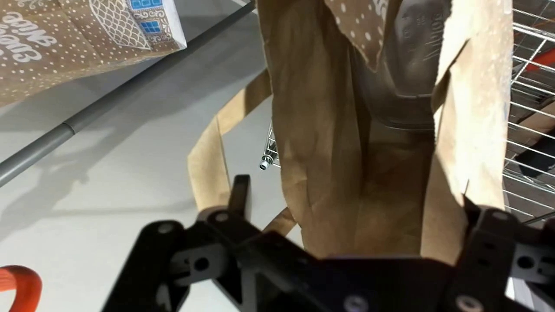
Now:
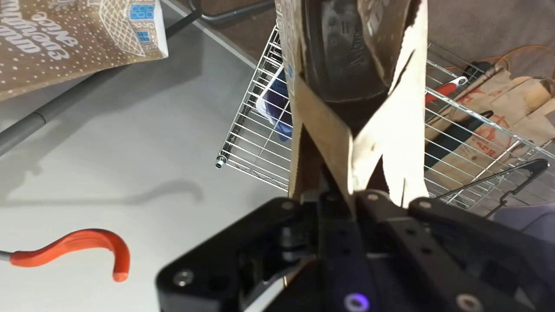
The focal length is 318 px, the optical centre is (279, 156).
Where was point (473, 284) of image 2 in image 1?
on the gripper
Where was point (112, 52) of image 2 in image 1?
[102, 48]
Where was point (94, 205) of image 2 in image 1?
[135, 214]
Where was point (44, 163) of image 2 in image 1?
[92, 172]
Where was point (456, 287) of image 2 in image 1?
on the gripper
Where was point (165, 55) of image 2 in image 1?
[183, 46]
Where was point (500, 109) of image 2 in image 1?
out of view
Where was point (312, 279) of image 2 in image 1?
on the gripper
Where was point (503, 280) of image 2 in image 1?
on the gripper
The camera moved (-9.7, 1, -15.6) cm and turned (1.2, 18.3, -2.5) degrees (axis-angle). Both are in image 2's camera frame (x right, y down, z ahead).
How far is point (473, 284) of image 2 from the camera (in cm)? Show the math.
Match in image 1: it moves with the camera, so can't triangulate
Depth by eye ≈ 7.5 cm
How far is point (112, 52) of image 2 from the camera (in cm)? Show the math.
Match in image 1: (102, 48)
Lens distortion: small
With the camera's turn undone = (102, 48) rotated by (-1.2, -18.3, 2.5) degrees = (-57, 14)
Shift in x = -57 − 112 = -169 px
Pixels from centre = -57 − 279 = -336 px
Depth = (focal length × move right − pixels from centre × move ahead) ÷ shift = (318 × (-9.7) − (-336) × (-15.6)) ÷ (-169) = (-3084.6 − 5241.6) ÷ (-169) = -8326.2 ÷ (-169) = 49.3 cm
